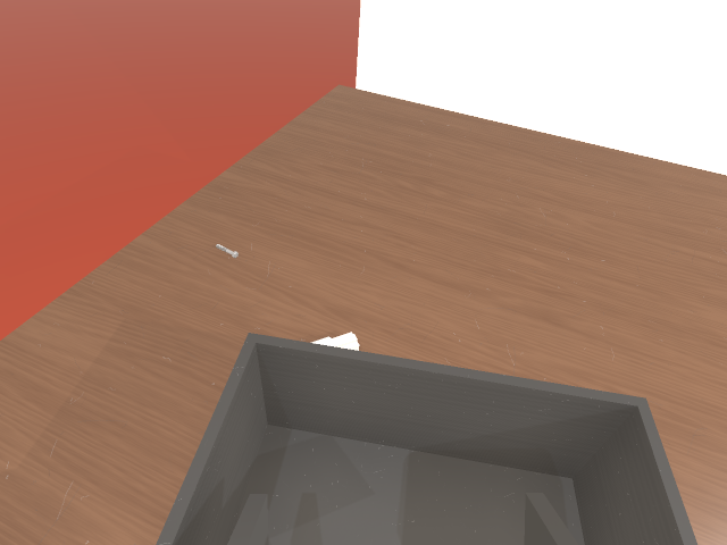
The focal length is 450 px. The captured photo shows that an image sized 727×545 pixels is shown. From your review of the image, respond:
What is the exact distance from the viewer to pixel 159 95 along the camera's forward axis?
7.255 ft

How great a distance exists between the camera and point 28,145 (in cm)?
179.0

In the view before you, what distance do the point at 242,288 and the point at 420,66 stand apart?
48.2 centimetres

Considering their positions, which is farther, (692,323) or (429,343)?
(692,323)

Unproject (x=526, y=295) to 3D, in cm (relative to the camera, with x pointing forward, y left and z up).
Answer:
(34.4, -12.4, -1.8)

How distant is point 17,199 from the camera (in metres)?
1.535

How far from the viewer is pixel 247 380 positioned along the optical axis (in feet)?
0.647

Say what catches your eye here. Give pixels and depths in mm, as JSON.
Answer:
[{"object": "bolt", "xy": [228, 251], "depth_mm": 352}]

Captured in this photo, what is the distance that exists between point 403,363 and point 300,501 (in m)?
0.090

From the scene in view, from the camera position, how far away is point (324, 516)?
21.8 cm

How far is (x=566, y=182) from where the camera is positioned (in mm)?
474

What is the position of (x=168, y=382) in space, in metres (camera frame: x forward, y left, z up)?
(0.269, 0.115, -0.065)

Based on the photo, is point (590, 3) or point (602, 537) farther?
point (590, 3)

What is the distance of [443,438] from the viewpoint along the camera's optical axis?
9.16 inches

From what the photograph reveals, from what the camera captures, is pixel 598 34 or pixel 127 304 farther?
pixel 598 34

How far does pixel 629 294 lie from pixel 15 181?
194.3 cm

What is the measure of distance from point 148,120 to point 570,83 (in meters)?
1.922

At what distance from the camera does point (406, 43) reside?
64.5 cm
